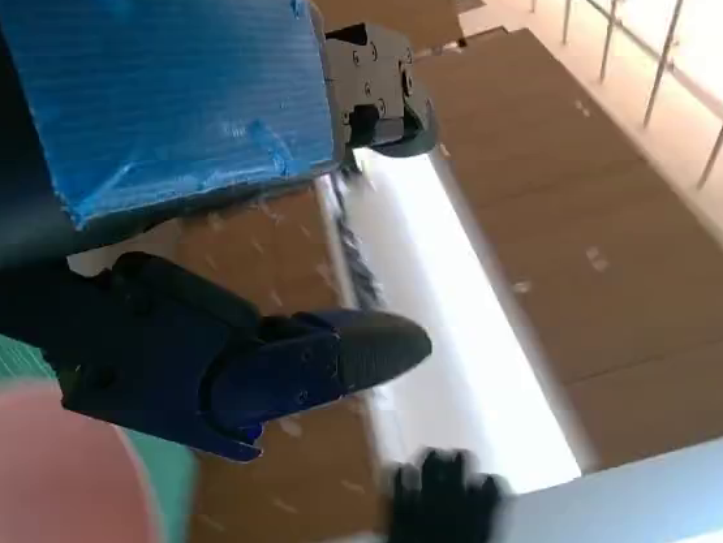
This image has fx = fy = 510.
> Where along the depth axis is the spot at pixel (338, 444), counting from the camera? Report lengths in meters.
about 1.88 metres
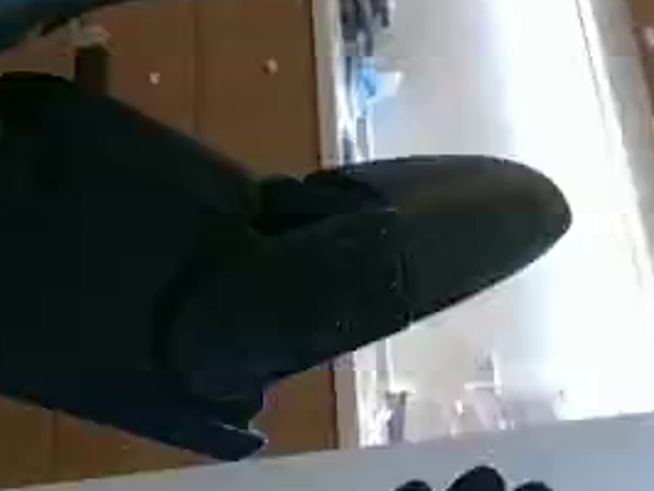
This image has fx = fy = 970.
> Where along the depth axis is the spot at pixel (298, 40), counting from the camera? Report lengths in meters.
about 2.14 metres
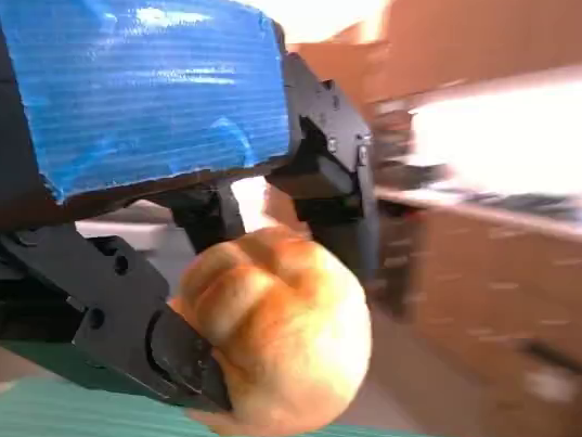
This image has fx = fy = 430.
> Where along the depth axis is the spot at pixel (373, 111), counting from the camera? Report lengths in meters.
about 3.23 metres
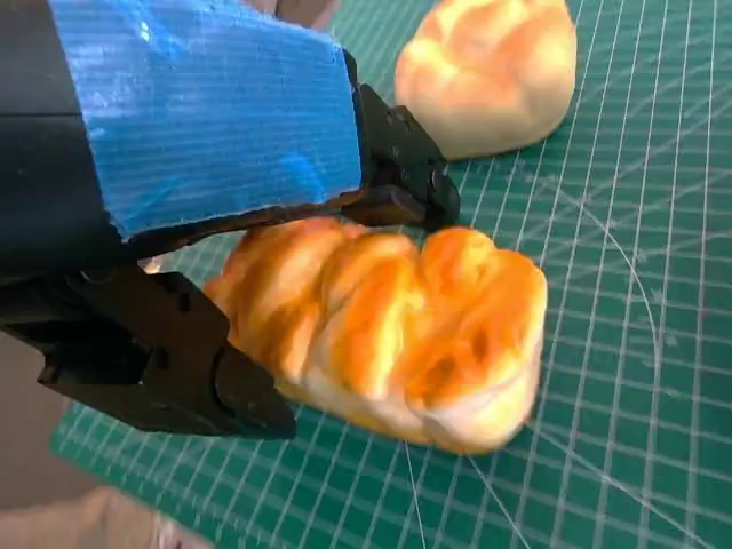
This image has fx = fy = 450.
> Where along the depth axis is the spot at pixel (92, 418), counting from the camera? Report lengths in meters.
about 0.19 metres
